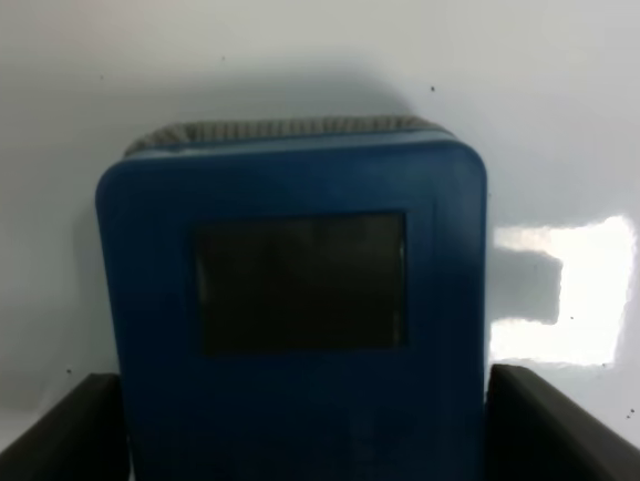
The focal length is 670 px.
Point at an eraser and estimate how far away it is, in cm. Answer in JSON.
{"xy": [303, 277], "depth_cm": 9.1}
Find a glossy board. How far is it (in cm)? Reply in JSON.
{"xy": [43, 111], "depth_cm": 11.3}
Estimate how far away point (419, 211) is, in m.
0.089
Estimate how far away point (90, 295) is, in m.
0.121
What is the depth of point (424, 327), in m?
0.093
